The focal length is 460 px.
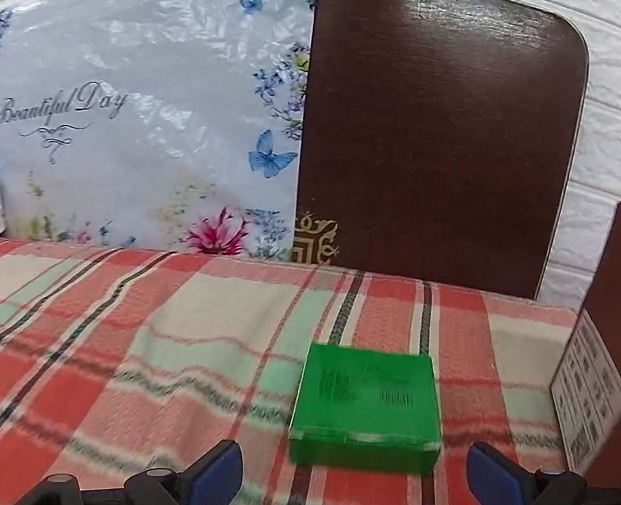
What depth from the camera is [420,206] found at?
0.34 metres

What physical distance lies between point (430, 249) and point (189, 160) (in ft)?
0.68

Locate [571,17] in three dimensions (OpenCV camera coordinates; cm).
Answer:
(20.1, -20.5, 29.4)

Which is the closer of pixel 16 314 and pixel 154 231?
pixel 16 314

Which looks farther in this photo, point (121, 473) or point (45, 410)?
point (45, 410)

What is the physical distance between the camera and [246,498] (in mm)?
147

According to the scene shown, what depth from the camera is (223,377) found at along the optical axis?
0.21 m

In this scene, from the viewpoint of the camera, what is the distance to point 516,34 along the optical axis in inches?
11.47

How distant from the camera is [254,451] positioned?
16.9cm

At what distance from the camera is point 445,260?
1.144ft

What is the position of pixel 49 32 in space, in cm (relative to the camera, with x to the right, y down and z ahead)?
(-24.9, -22.1, 34.6)

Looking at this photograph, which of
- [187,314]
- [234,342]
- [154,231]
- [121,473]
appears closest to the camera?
[121,473]

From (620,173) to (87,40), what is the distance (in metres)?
0.48

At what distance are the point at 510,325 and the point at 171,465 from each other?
0.22m

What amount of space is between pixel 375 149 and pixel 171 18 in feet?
0.66

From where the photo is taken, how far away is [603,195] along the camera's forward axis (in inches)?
13.07

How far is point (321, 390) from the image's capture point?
0.18 metres
